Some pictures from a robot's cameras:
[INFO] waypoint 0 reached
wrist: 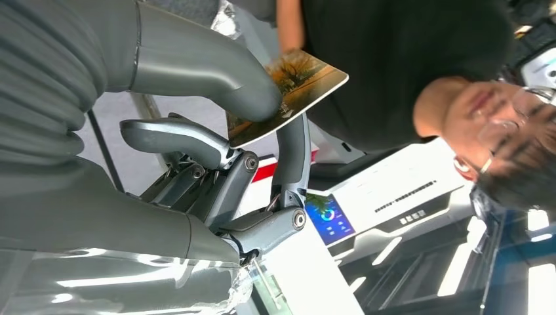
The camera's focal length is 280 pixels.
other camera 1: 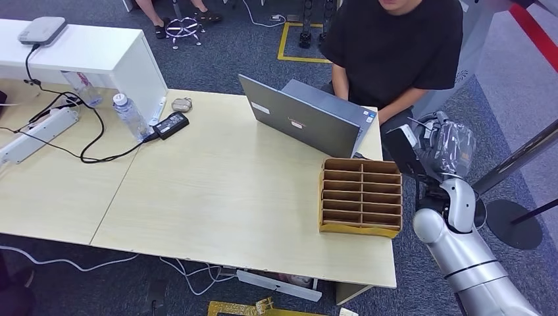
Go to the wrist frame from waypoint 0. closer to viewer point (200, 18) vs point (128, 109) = point (200, 18)
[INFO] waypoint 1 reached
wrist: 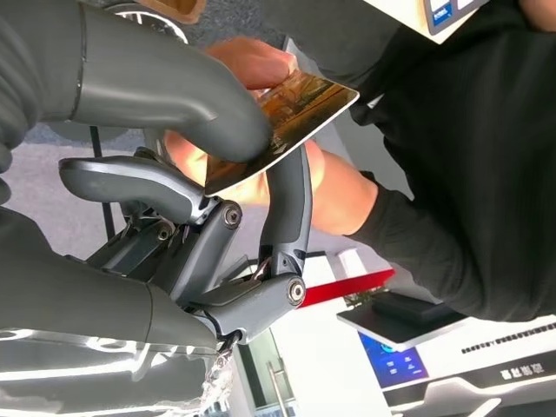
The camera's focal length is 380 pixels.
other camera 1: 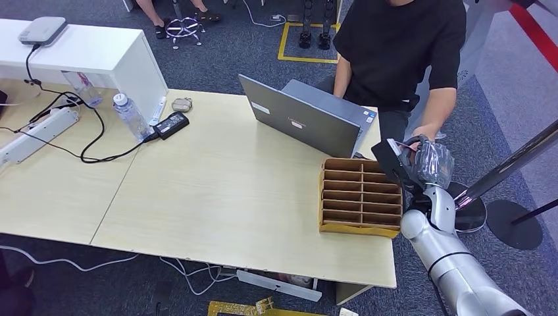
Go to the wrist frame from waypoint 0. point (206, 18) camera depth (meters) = 1.24
